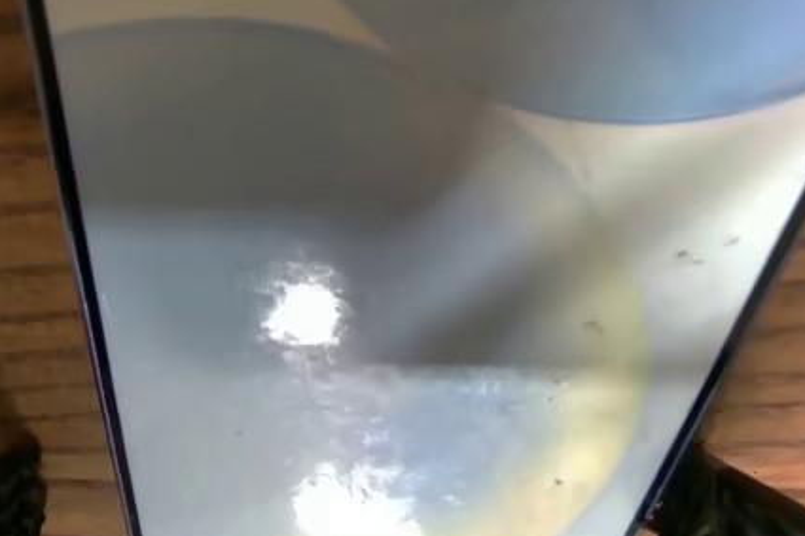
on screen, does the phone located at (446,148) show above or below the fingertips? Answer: above
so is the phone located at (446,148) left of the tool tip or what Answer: no
